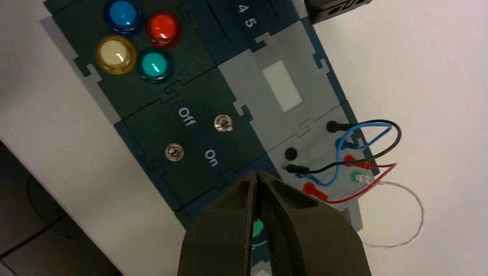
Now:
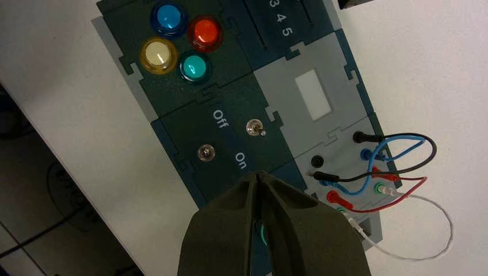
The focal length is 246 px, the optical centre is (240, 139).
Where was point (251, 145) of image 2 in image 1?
[220, 141]
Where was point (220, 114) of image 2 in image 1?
[186, 112]
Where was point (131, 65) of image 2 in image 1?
[87, 66]
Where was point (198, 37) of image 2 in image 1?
[157, 33]
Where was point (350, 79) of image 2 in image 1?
[320, 67]
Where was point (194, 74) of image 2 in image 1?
[155, 72]
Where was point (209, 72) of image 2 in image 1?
[170, 69]
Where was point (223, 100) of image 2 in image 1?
[188, 97]
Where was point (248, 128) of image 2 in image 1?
[216, 124]
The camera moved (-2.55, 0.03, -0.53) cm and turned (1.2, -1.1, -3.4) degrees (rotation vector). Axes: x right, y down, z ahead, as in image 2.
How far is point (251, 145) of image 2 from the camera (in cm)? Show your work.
Same point in image 1: (220, 141)
Lens distortion: small
Corrected for the turn = (220, 141) rotated by (-1.2, 1.1, 3.4) degrees = (225, 145)
Disparity in x = 225 - 251 = -26 px
Pixels from centre = 225 - 240 = -15 px
Depth = (focal length * move right - pixels from centre * move ahead) / disparity = (246 * (-2.55) - (-15) * (-0.53)) / (-26) = (-627.3 - 7.95) / (-26) = -635.25 / (-26) = 24.4 cm
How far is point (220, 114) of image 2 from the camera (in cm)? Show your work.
Same point in image 1: (186, 112)
Lens distortion: small
Corrected for the turn = (186, 112) rotated by (-1.2, 1.1, 3.4) degrees = (193, 114)
Disparity in x = 193 - 220 = -27 px
Pixels from centre = 193 - 240 = -47 px
Depth = (focal length * move right - pixels from centre * move ahead) / disparity = (246 * (-2.55) - (-47) * (-0.53)) / (-27) = (-627.3 - 24.91) / (-27) = -652.21 / (-27) = 24.2 cm
